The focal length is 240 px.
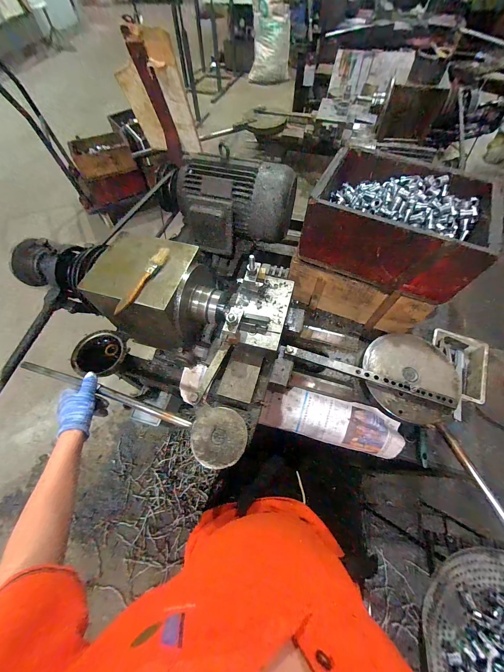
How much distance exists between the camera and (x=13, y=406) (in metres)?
1.119

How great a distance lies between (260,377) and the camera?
1.629ft

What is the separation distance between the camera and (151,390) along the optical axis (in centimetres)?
68.8

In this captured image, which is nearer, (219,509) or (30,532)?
(30,532)

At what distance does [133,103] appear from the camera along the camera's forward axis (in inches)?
28.48

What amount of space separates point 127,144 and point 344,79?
1.821 meters

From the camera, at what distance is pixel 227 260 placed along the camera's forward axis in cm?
72.0

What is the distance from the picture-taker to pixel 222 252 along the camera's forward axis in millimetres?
665

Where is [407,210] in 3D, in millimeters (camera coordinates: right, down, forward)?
(330, -268, 520)

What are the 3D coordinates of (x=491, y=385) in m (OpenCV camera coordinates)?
(1.398, 0.286, 1.423)

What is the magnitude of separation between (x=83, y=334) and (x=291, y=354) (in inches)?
20.70

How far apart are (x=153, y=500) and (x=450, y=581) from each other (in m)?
1.084

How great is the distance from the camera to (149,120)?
75.4cm

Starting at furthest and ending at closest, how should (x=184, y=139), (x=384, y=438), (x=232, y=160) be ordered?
(x=184, y=139)
(x=232, y=160)
(x=384, y=438)

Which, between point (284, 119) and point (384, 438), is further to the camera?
point (284, 119)

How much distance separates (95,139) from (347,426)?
91.38 inches

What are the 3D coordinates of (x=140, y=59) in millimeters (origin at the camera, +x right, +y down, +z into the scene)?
(-283, -702, 619)

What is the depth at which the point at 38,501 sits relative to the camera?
35.1cm

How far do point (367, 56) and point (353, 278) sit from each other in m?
2.456

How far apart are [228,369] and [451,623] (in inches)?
25.88

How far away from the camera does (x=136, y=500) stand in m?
1.118

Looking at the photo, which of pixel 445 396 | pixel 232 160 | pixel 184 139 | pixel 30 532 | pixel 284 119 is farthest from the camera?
pixel 284 119

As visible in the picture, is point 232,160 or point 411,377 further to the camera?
point 232,160
